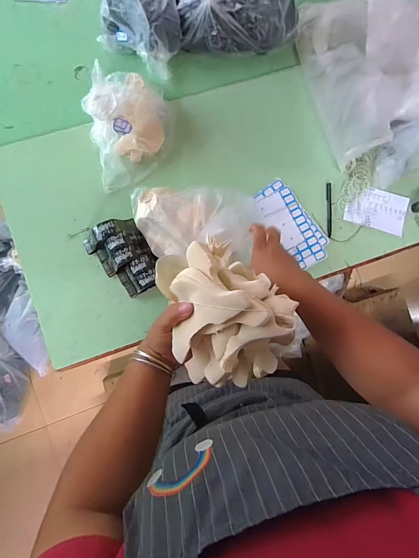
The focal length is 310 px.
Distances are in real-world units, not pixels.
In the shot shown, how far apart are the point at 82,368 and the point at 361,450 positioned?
141.5cm

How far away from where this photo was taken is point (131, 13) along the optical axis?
668 millimetres

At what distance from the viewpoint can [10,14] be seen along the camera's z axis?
2.443 feet

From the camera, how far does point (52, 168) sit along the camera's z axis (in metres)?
0.727

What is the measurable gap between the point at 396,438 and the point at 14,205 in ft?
2.645

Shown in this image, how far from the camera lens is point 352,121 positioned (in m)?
0.721

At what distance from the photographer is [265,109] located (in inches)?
31.01

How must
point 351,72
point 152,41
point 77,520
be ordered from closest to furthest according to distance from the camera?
1. point 77,520
2. point 152,41
3. point 351,72

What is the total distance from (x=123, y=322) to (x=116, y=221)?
0.223 m

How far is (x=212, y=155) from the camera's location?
2.467 feet

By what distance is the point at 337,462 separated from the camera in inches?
9.14

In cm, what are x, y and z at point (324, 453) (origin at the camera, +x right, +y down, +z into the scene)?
(8.9, 13.6, 24.5)

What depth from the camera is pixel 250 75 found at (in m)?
0.811

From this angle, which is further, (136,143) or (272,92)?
(272,92)

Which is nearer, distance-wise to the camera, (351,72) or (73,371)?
(351,72)

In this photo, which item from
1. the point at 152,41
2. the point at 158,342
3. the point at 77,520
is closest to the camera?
the point at 77,520

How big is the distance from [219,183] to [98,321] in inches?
16.60

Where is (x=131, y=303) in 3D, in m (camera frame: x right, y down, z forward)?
(-0.177, 0.055, 0.714)

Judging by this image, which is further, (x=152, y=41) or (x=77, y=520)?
(x=152, y=41)

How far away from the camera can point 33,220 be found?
2.361 ft

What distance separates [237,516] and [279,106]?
0.839m

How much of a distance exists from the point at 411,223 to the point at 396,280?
87.5 cm

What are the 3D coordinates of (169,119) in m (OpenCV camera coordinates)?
(-0.094, -0.380, 0.746)
